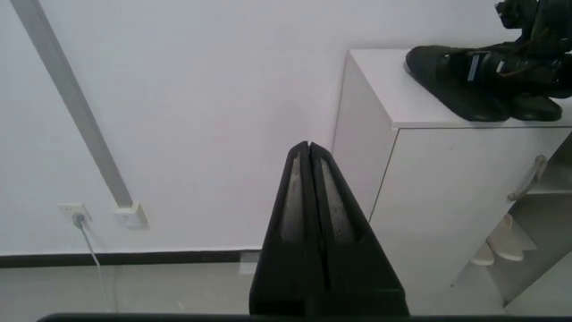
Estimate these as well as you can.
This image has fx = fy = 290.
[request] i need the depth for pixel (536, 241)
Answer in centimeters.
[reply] 67.2 centimeters
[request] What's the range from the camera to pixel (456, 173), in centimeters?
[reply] 39.2 centimeters
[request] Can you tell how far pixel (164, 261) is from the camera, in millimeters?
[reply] 948 millimeters
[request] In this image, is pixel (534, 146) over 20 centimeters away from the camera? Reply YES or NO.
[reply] YES
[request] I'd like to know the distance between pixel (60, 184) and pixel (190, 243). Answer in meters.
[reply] 0.377 meters
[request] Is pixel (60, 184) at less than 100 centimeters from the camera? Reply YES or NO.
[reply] YES
